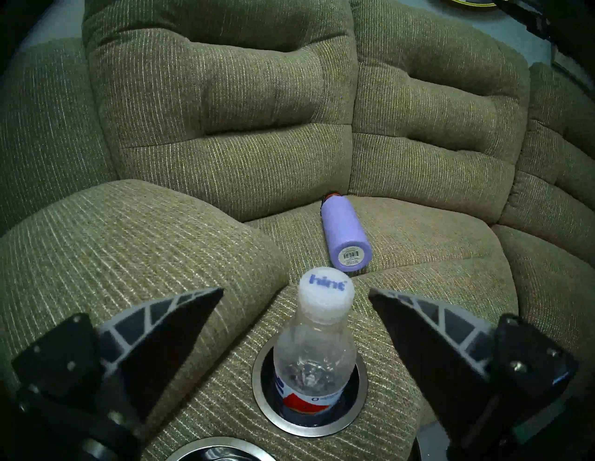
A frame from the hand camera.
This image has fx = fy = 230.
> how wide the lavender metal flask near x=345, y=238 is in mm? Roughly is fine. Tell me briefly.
My estimate is 70 mm.
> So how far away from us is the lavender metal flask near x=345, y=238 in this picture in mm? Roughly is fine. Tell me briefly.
Maybe 378 mm.
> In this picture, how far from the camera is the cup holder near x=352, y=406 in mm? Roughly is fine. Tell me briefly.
Depth: 179 mm.
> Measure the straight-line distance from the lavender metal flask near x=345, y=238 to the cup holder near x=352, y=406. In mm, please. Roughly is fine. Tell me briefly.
About 246 mm, straight-line.
